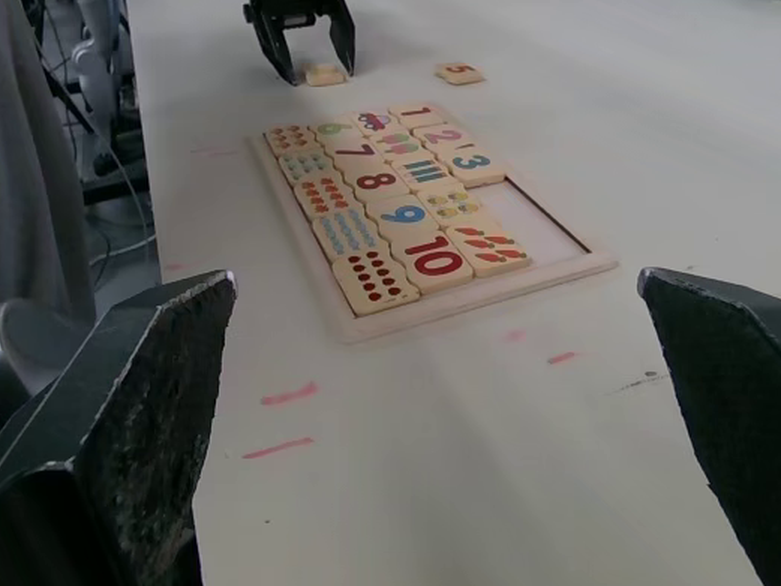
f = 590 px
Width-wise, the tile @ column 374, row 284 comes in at 2.7 centimeters.
